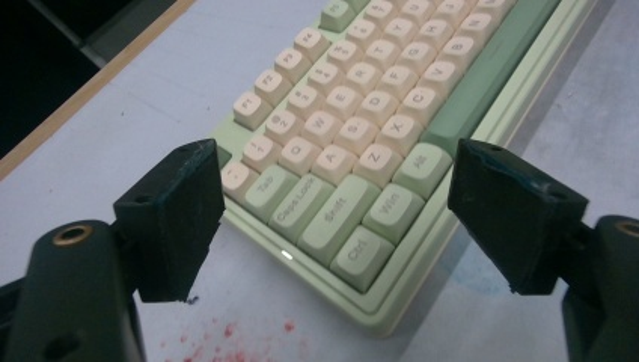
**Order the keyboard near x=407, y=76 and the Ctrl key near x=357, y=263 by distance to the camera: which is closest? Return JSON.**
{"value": "Ctrl key"}

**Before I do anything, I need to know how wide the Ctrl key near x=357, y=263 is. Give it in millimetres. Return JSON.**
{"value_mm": 17}

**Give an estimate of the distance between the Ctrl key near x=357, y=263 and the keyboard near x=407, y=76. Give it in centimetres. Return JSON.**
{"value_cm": 9.9}

